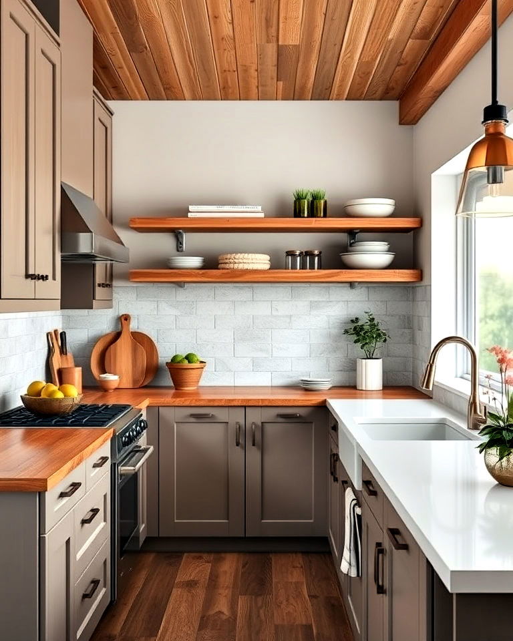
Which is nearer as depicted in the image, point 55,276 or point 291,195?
point 55,276

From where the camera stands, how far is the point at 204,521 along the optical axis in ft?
12.7

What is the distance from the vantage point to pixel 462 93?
10.9 feet

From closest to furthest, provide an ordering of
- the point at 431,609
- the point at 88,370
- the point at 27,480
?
the point at 431,609 → the point at 27,480 → the point at 88,370

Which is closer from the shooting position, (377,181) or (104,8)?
(104,8)

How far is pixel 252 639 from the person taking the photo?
2.86 m

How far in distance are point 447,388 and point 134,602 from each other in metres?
1.93

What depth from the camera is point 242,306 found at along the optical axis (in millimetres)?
4461

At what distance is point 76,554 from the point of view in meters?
2.44

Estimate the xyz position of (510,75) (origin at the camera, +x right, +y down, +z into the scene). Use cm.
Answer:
(99, -96, 262)

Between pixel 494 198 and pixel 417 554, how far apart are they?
2.97ft

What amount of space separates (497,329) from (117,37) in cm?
238

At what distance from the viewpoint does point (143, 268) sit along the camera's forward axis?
4445 mm

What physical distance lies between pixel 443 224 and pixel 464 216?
2.28m

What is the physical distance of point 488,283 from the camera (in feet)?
11.4

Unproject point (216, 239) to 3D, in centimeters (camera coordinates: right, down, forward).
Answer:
(-27, -54, 445)

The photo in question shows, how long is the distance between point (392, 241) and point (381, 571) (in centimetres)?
272

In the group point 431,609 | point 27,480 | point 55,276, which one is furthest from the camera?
point 55,276

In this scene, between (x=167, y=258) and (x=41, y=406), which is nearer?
(x=41, y=406)

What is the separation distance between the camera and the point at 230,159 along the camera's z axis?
4438mm

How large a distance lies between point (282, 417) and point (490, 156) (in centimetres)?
246

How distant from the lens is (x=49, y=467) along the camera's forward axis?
218 cm

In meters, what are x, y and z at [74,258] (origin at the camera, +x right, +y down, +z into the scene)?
(-0.97, -0.33, 3.59)
